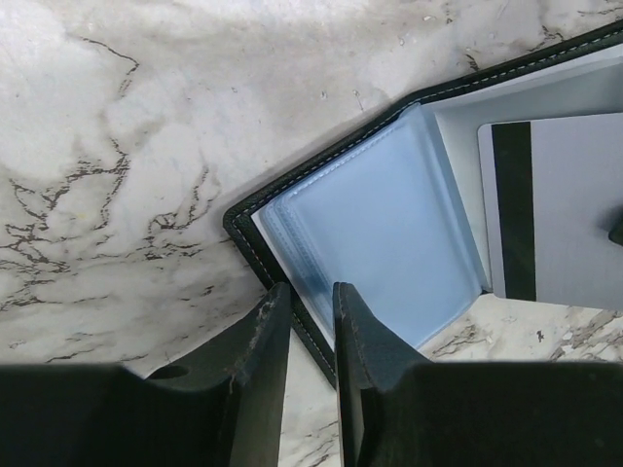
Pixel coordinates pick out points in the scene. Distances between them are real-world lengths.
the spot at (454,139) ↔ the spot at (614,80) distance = 5.4 centimeters
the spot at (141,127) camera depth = 12.7 centimeters
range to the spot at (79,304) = 13.7 centimeters
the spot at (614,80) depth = 13.2 centimeters
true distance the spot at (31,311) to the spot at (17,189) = 3.8 centimeters
